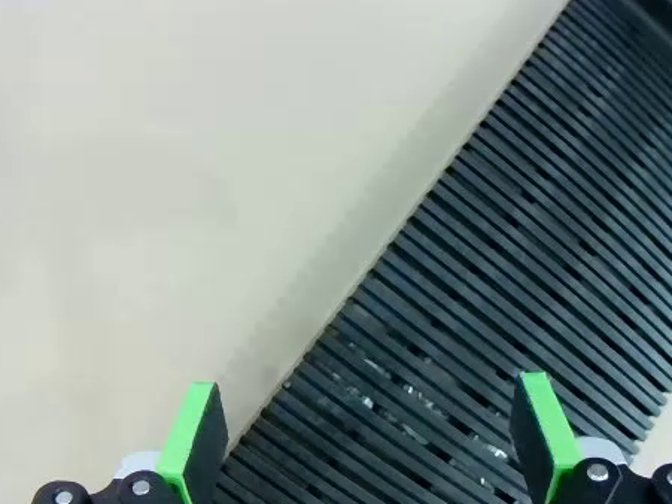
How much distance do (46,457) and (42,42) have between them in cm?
22.4

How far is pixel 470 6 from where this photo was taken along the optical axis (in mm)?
287

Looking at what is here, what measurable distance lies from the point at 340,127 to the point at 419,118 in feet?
0.138

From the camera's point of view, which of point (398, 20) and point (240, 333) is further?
point (398, 20)

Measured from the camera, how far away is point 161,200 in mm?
254

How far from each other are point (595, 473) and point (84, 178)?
254mm

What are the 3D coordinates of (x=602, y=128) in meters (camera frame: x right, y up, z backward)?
(0.145, 0.067, -0.264)

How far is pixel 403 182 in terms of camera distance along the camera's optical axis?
0.876 ft

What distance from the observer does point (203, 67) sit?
0.871 ft

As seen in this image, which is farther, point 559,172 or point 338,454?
point 559,172

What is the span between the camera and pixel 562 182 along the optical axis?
256mm

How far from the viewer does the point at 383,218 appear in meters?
0.264

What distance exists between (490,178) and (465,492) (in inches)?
5.98

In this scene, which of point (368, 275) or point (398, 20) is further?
point (398, 20)

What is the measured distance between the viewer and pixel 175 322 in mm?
247

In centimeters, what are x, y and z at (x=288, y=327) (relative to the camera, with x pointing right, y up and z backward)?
(-2.3, -3.6, -25.2)

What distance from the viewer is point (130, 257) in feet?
0.816

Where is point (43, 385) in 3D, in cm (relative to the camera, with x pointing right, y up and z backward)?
(-14.6, -6.7, -23.6)

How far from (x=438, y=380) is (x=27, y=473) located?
0.213 metres

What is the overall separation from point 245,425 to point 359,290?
0.085 metres

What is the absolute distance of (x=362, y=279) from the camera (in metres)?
0.241
